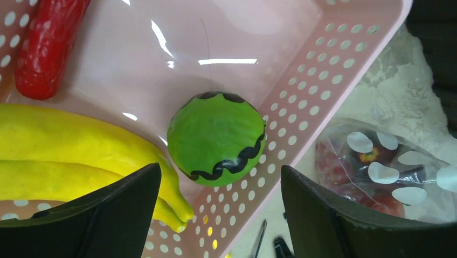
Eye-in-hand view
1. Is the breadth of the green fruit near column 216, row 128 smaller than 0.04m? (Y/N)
N
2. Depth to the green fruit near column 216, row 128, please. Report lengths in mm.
About 161mm
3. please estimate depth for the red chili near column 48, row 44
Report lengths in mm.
About 149mm
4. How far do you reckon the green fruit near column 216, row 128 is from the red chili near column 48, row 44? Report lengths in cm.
About 12.2cm
